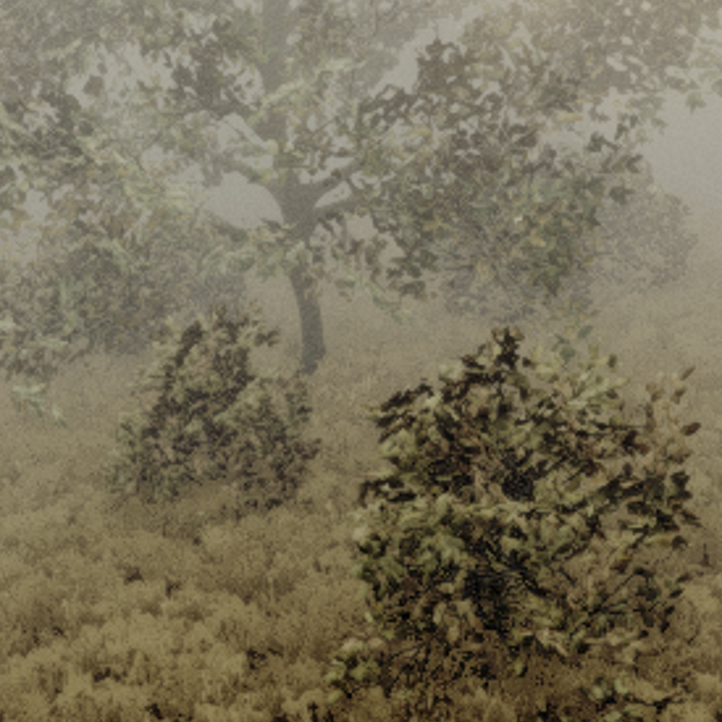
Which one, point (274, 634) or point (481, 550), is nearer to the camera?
point (481, 550)

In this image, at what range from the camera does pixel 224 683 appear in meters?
7.68

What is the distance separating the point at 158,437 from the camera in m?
11.2

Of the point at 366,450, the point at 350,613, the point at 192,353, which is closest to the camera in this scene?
the point at 350,613

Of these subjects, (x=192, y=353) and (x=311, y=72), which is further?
(x=311, y=72)

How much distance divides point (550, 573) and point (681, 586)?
202 cm

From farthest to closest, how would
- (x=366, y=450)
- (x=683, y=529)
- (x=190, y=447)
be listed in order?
(x=366, y=450)
(x=190, y=447)
(x=683, y=529)

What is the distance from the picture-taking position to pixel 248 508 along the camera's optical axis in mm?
11697

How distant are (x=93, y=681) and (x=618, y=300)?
15.9 metres

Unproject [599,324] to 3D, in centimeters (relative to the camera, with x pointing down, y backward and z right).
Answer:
(-70, -1747, 482)

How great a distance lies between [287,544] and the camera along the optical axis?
9.91m

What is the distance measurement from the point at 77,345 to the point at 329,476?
1053 centimetres

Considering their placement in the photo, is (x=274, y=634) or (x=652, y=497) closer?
(x=652, y=497)

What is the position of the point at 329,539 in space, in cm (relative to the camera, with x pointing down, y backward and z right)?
(217, -1002, -40)

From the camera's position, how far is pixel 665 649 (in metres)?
8.11

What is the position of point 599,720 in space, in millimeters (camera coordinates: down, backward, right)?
(2848, -6637, 1867)

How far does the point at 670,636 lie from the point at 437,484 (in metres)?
3.00

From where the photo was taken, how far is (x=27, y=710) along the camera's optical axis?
283 inches

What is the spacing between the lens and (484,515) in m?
6.04
